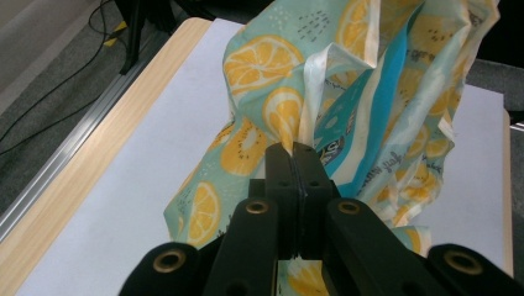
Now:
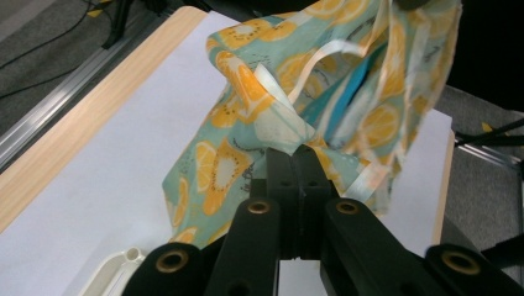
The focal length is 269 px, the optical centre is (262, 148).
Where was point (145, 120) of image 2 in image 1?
[160, 141]
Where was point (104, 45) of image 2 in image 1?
[121, 71]
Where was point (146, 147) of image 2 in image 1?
[164, 169]
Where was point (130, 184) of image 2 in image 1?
[151, 211]
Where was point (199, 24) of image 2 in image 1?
[205, 33]
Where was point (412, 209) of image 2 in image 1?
[470, 206]
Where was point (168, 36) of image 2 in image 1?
[176, 51]
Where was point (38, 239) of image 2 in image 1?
[64, 280]
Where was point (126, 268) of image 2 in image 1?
out of view
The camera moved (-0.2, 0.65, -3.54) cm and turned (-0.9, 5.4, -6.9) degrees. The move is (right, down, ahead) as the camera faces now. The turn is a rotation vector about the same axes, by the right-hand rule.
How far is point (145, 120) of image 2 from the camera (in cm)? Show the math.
Match in image 1: (160, 141)
Lens distortion: small
Without the rotation = (160, 141) rotated by (0.9, -5.4, 6.9) degrees = (132, 122)
Parallax in x = 132 - 145 = -13 px
Pixels from centre = 132 - 262 = -130 px
Depth = (focal length * move right - pixels from centre * move ahead) / parallax = (269 * (-0.2) - (-130) * (-3.54)) / (-13) = (-53.8 - 460.2) / (-13) = -514 / (-13) = 39.5 cm
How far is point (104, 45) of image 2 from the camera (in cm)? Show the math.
Match in image 1: (121, 71)
Lens distortion: small
Without the rotation = (121, 71) rotated by (0.9, -5.4, 6.9) degrees = (98, 43)
Parallax in x = 98 - 104 = -6 px, too small to triangulate
Depth by eye ~ 121.7 cm
